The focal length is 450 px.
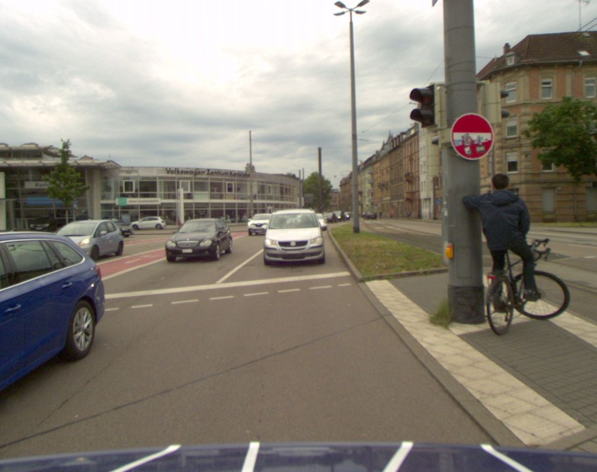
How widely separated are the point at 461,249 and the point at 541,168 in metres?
33.2

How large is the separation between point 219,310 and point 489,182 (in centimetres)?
4777

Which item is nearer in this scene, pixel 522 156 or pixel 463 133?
pixel 463 133

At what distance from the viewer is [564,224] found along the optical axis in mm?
38733

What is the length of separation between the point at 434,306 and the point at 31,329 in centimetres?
600

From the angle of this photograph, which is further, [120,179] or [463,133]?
[120,179]

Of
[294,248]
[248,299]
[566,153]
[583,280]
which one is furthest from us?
[566,153]

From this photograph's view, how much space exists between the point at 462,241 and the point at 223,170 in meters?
39.3

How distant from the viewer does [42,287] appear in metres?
4.58

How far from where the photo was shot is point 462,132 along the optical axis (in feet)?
19.3

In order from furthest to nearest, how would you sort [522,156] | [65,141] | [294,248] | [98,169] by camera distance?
[98,169], [522,156], [65,141], [294,248]

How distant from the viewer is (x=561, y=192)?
46.1 m

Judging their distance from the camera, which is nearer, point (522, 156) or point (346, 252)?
point (346, 252)

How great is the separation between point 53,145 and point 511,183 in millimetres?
50995

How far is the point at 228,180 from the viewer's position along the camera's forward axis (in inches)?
2332

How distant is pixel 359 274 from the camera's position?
10.5 meters

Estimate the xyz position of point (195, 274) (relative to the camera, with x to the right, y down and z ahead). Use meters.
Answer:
(-2.95, 1.06, 12.43)

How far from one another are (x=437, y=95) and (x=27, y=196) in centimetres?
6237

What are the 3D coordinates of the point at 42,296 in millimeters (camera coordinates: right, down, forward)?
(-2533, 593, 4237)

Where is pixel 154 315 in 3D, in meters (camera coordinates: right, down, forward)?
(-2.50, 1.35, 7.54)

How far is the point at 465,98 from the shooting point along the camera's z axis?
56.7 m

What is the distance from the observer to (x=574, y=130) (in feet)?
117

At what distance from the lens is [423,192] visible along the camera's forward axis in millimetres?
75010
